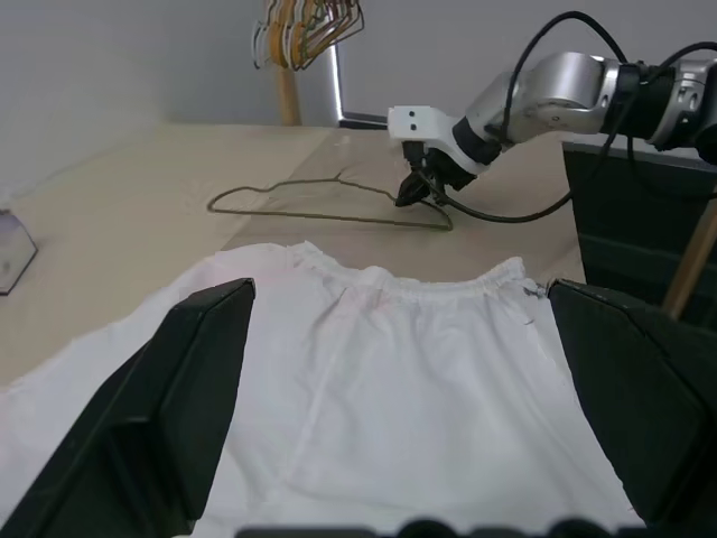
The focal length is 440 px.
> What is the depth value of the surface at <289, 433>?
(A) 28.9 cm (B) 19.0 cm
(A) 28.9 cm
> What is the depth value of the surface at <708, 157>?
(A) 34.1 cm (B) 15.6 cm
(A) 34.1 cm
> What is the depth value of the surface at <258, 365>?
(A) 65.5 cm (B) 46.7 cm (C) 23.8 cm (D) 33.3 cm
(D) 33.3 cm
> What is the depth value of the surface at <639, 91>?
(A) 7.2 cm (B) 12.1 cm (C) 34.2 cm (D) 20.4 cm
(C) 34.2 cm
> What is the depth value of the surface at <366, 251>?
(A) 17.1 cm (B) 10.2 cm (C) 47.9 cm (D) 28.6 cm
(C) 47.9 cm
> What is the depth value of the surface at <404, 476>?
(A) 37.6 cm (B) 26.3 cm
(B) 26.3 cm
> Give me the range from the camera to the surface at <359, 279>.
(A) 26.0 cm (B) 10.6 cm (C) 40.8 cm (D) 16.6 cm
(C) 40.8 cm
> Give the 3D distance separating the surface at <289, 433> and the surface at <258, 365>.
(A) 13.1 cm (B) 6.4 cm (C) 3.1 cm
(B) 6.4 cm
